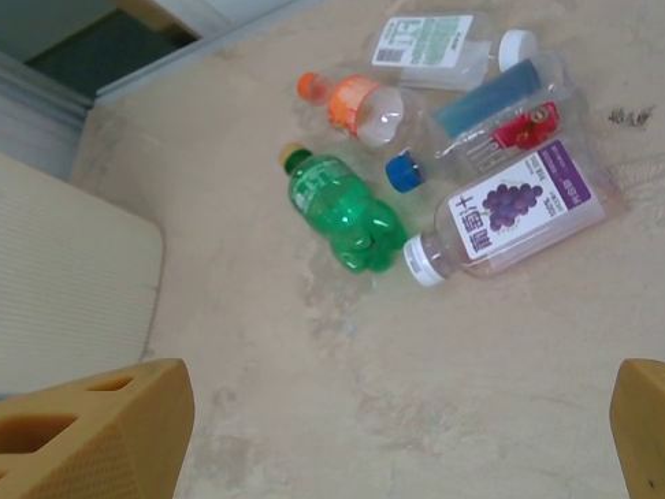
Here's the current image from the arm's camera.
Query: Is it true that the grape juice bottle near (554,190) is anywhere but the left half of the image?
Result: yes
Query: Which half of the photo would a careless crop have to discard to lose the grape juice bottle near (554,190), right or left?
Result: right
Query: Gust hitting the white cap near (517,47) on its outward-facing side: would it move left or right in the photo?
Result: left
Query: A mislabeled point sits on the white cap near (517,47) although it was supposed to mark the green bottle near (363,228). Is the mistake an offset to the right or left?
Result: right
